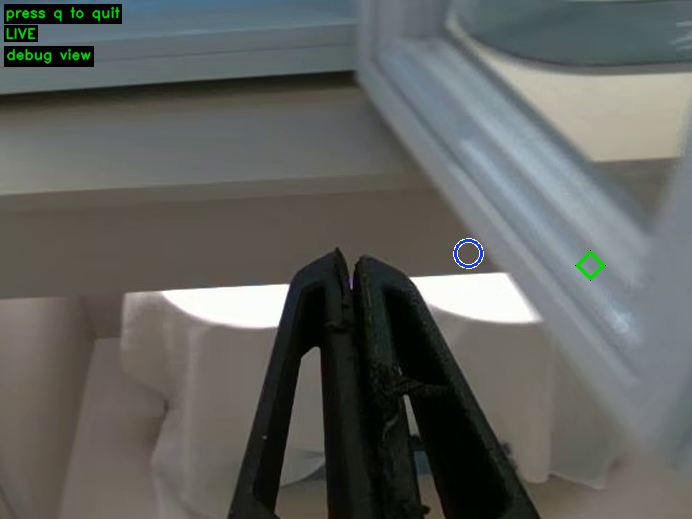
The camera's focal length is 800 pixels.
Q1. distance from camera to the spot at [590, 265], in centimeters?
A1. 37.8 cm

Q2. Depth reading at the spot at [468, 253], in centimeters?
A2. 61.6 cm

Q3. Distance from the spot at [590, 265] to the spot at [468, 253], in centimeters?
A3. 23.9 cm

